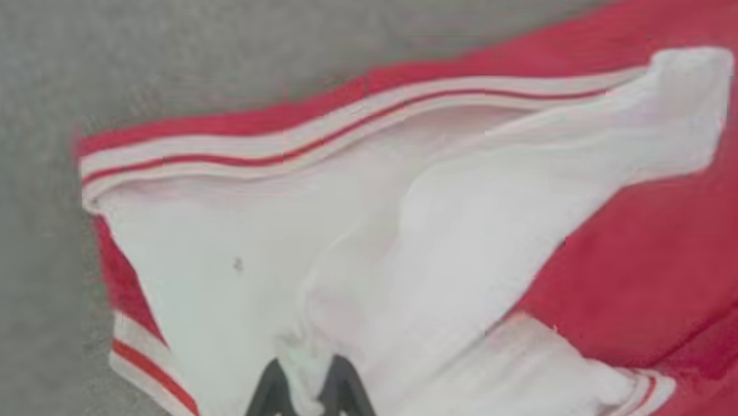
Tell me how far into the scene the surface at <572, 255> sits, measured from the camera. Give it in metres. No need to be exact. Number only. 0.23
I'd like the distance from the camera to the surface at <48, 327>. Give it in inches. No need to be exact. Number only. 8
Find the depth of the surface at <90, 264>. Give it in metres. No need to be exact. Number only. 0.20
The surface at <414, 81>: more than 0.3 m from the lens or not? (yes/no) no
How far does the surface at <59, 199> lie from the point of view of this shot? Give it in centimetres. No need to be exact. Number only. 19
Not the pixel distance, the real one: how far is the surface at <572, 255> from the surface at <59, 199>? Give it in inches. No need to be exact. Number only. 7
